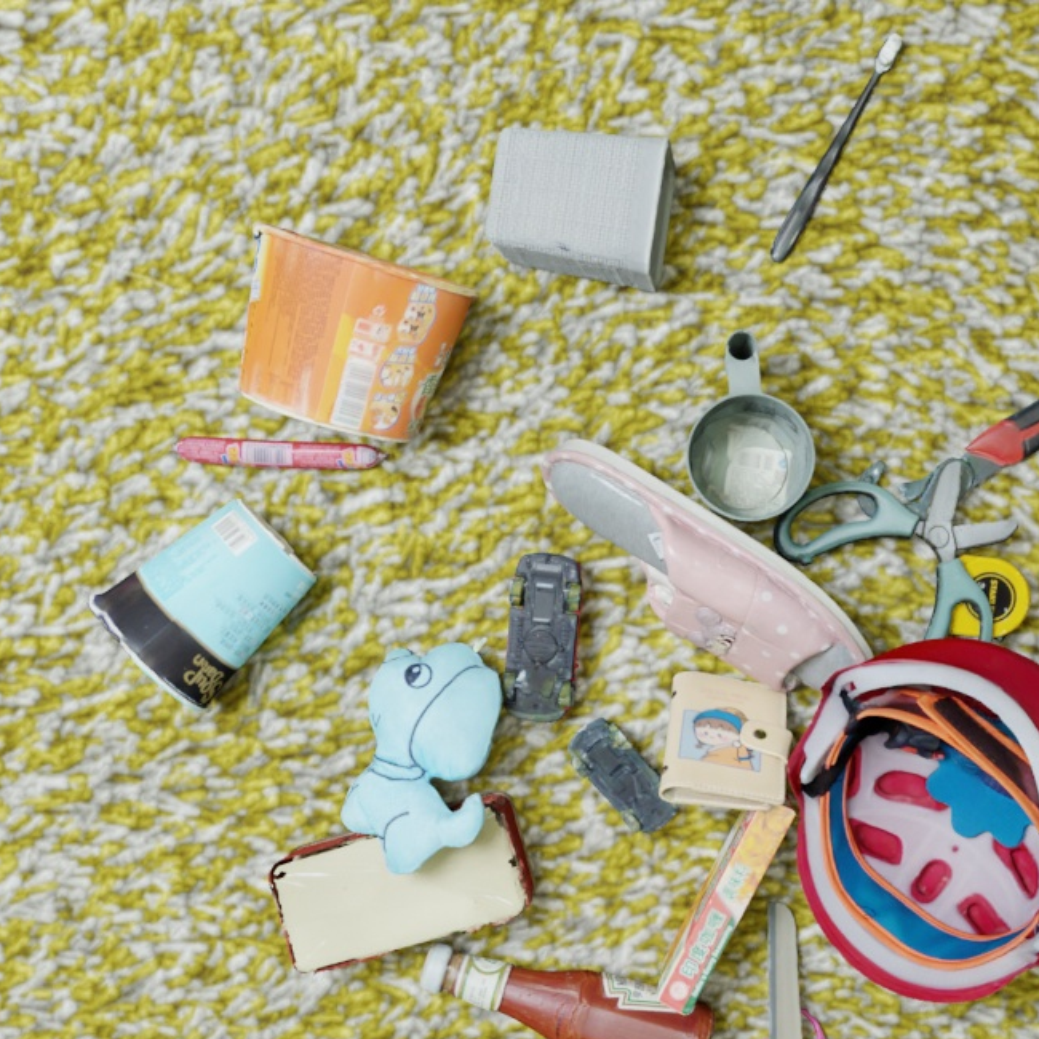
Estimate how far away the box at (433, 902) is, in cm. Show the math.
Edge pixels: (280, 917), (525, 848)
Actual span ≈ 17.6 cm
Span in pixels = √((525 − 280)² + (917 − 848)²) = 255 px
Focal length ≈ 1470 px
Depth = focal length × actual span / span in pixels = 1470 × 17.6 / 255 = 101.5 cm
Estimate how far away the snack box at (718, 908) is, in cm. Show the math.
Edge pixels: (772, 807), (666, 1006)
Actual span ≈ 15.6 cm
Span in pixels = √((772 − 666)² + (1006 − 807)²) = 225 px
Depth = focal length × actual span / span in pixels = 1470 × 15.6 / 225 = 101.9 cm
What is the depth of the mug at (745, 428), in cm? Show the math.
Edge pixels: (746, 331), (746, 523)
Actual span ≈ 13.1 cm
Span in pixels = 523 − 331 = 192 px
Depth = focal length × actual span / span in pixels = 1470 × 13.1 / 192 = 100.3 cm
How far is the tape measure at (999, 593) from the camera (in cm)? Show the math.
Edge pixels: (995, 557), (995, 638)
Actual span ≈ 5.7 cm
Span in pixels = 638 − 557 = 81 px
Depth = focal length × actual span / span in pixels = 1470 × 5.7 / 81 = 103.4 cm
